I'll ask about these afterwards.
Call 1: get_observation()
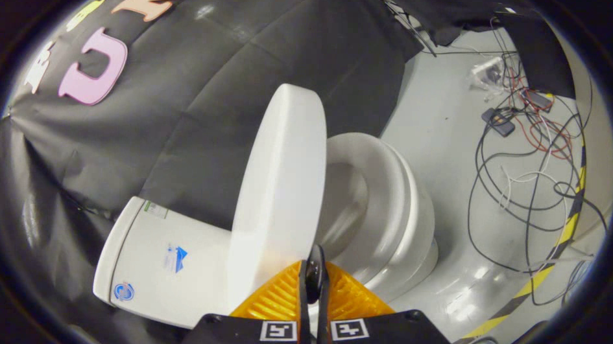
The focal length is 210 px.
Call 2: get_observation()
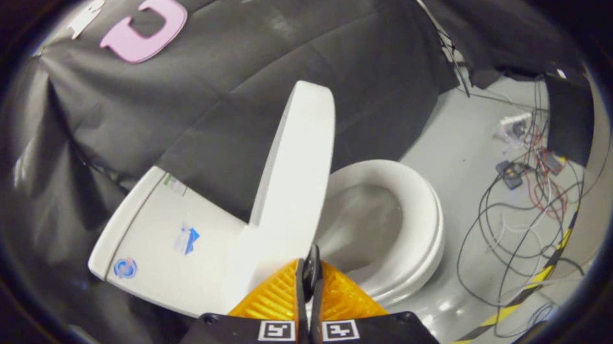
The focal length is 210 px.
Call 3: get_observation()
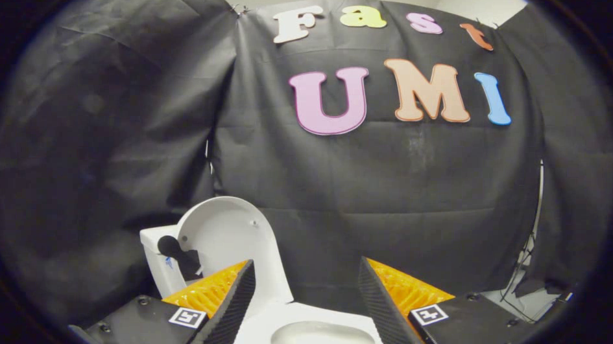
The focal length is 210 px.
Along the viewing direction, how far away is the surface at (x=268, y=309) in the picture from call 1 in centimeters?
8.0 centimeters.

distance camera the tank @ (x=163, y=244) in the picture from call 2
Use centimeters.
31.9 centimeters.

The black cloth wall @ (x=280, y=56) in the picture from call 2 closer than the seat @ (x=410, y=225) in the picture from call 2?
No.

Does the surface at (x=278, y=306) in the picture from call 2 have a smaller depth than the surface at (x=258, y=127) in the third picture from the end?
Yes.

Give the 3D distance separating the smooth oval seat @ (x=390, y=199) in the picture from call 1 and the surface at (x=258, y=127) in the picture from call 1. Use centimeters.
54.4 centimeters.

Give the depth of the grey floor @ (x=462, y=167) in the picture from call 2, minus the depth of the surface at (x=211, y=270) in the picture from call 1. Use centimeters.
27.7 centimeters.

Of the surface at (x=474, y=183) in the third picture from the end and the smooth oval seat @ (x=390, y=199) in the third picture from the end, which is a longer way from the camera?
The surface at (x=474, y=183) in the third picture from the end.

